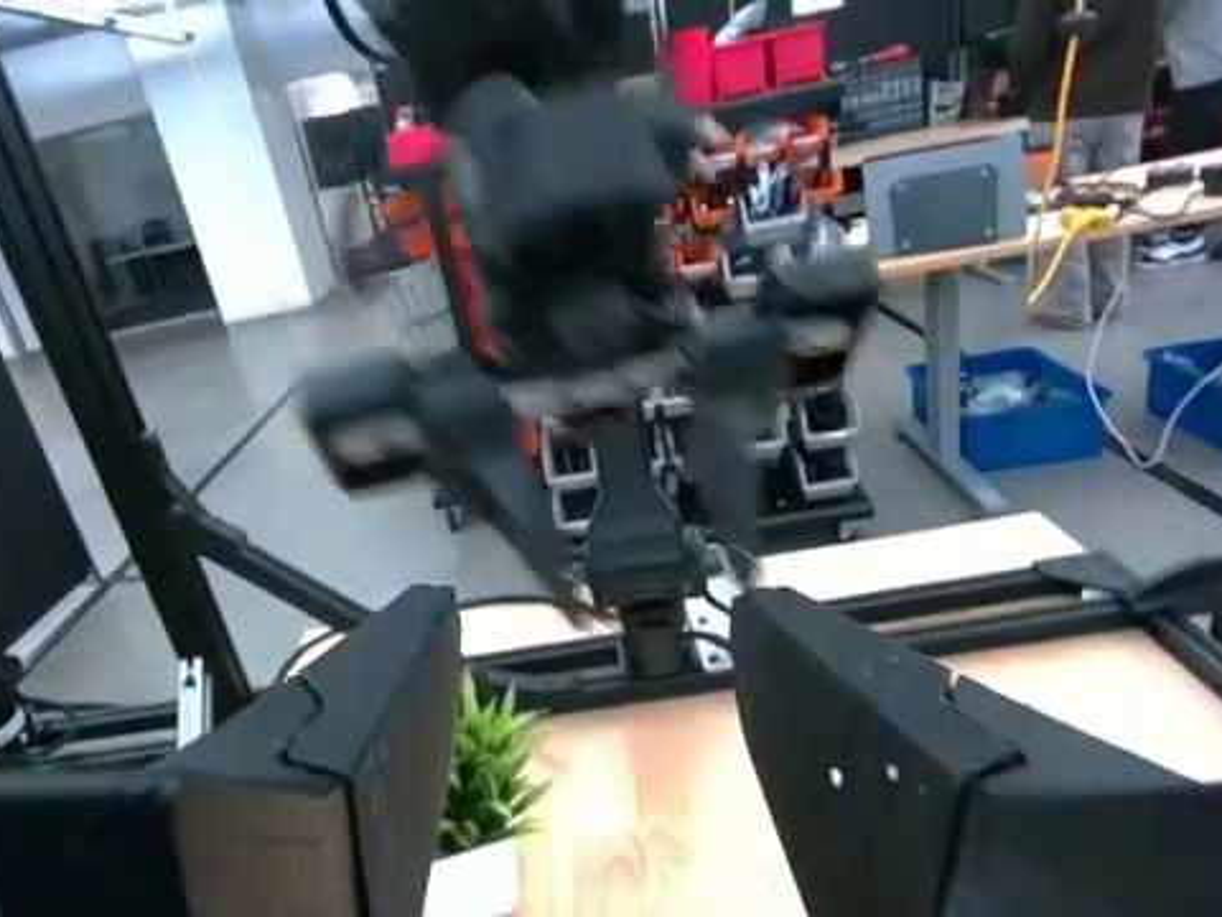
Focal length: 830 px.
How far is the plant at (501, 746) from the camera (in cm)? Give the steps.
Physical span ≈ 8.9 cm
Edge pixels: (488, 843), (509, 691)
Span in pixels = √((509 - 488)² + (843 - 691)²) = 153 px
Depth = focal length × physical span / span in pixels = 830 × 8.9 / 153 = 48.3 cm
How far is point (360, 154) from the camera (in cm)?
502.2
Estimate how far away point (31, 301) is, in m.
0.561
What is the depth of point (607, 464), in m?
0.610
